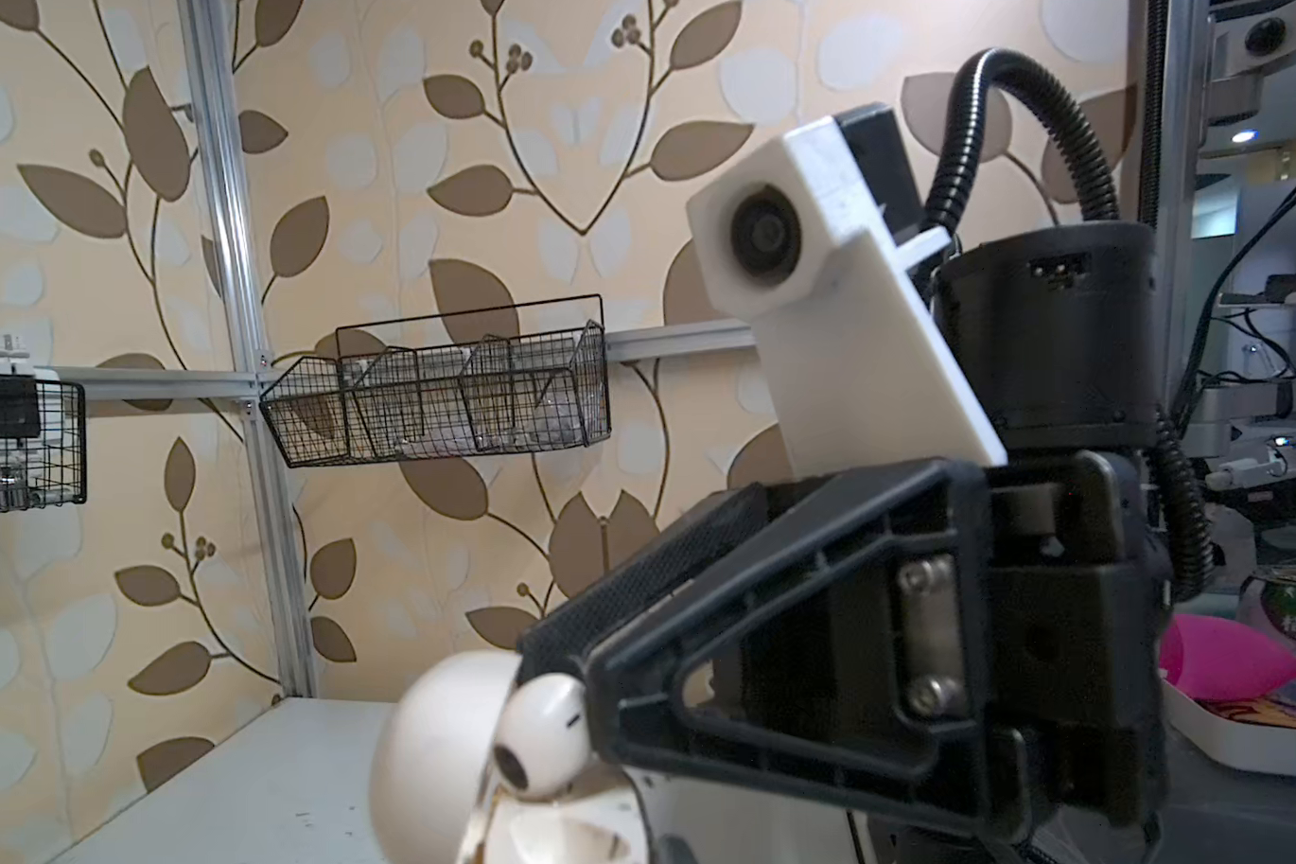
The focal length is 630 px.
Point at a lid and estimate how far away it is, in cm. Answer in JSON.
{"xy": [446, 819], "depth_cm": 7.7}
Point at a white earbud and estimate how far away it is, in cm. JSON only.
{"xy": [541, 736], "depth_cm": 8.8}
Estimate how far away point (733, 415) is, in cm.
73.1
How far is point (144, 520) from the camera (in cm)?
72.2
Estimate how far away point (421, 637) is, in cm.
89.3
